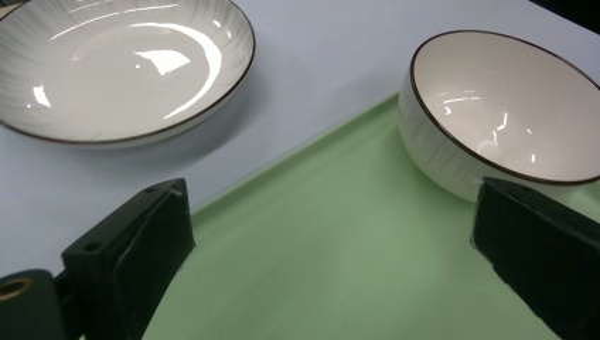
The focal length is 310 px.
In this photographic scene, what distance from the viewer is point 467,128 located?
0.720 feet

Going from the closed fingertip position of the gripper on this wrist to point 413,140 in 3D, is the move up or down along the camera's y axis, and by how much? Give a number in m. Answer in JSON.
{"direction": "up", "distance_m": 0.024}

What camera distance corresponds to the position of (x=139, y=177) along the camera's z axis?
0.196 metres

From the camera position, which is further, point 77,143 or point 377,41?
point 377,41

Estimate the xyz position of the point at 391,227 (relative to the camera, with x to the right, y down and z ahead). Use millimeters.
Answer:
(56, 35, 189)

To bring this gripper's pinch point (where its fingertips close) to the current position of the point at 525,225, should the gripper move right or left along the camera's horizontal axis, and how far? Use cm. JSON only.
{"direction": "right", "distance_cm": 4.5}

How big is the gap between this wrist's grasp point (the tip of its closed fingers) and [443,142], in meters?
0.077

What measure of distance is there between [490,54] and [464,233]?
0.393 feet

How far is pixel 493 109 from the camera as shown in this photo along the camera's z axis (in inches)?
8.49

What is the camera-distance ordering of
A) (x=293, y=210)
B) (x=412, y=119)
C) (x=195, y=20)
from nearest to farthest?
(x=412, y=119)
(x=293, y=210)
(x=195, y=20)

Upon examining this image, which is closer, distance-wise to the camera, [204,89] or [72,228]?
[72,228]

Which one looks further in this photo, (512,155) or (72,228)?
(512,155)

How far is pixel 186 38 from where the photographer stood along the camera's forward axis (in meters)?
0.258

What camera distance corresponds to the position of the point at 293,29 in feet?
0.953

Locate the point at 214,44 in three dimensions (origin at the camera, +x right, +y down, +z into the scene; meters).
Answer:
(-0.071, -0.104, 0.253)

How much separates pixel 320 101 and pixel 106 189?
16.2 cm

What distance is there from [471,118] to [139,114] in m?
0.237

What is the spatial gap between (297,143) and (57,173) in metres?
0.156

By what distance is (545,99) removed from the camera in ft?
0.647

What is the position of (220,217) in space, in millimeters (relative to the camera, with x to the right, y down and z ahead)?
(-47, 28, 180)

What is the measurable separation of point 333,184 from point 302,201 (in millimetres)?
24

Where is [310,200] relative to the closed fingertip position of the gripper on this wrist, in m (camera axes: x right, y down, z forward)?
(-0.003, 0.012, 0.080)

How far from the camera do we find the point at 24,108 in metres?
0.195

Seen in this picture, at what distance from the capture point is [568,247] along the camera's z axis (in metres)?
0.064

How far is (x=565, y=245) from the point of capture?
0.065 m

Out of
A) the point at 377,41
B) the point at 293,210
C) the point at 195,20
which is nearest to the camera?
the point at 293,210

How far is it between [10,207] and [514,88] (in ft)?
1.070
